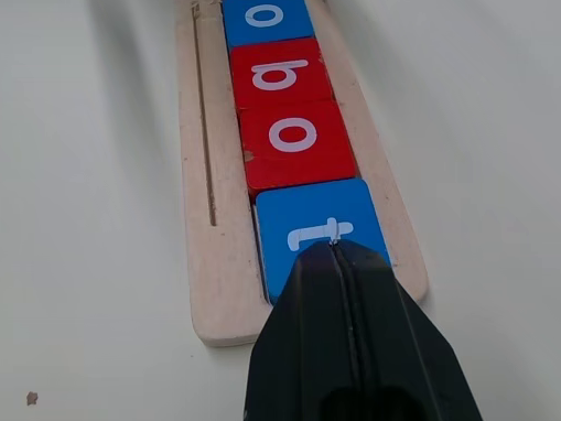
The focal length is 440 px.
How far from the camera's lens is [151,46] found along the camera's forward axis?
0.170m

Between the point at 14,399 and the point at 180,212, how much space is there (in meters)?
0.063

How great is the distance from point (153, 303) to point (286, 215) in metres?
0.043

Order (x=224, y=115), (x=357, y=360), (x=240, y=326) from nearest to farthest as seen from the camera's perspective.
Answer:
(x=357, y=360)
(x=240, y=326)
(x=224, y=115)

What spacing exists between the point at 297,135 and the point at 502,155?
2.60 inches

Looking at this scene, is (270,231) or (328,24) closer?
(270,231)

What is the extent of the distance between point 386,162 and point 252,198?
43 millimetres

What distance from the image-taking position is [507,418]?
3.90 inches

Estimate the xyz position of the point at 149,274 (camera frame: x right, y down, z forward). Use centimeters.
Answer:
(-3.6, 1.8, 12.2)

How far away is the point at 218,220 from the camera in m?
0.125

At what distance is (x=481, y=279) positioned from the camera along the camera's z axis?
0.116 metres

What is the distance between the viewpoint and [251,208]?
12.5 centimetres

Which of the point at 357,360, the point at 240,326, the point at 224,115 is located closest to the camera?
the point at 357,360

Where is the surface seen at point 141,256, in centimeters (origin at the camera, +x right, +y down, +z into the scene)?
(-3.9, 1.3, 12.5)

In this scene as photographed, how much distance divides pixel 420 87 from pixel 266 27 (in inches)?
2.34

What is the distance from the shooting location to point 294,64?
0.147 m

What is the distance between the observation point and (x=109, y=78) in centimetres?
16.2

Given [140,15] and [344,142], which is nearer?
[344,142]

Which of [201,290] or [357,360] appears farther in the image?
[201,290]

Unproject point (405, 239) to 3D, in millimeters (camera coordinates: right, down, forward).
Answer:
(35, 8, 120)

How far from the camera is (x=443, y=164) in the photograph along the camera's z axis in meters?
0.136

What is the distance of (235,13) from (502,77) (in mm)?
100

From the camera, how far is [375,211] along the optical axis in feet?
0.383
